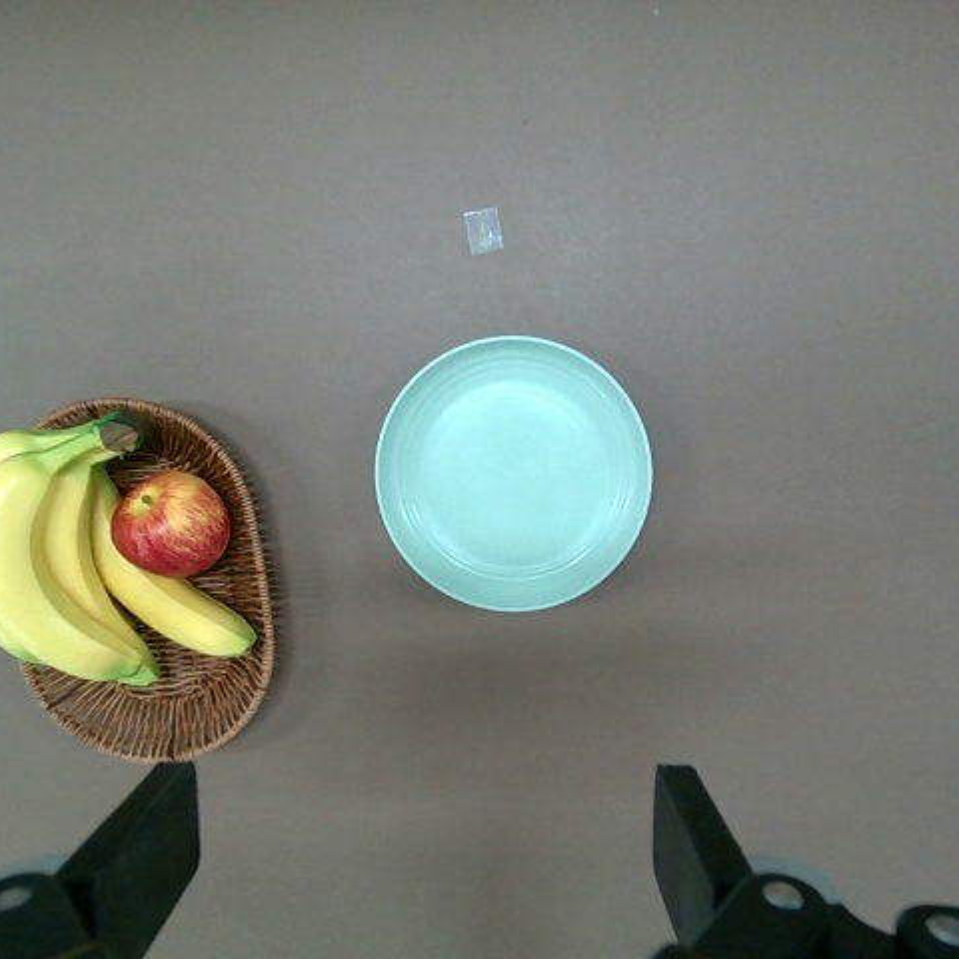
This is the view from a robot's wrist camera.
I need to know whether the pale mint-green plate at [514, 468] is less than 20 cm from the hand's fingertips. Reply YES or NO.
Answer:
NO
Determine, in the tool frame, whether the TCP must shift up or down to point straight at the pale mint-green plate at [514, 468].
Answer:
up
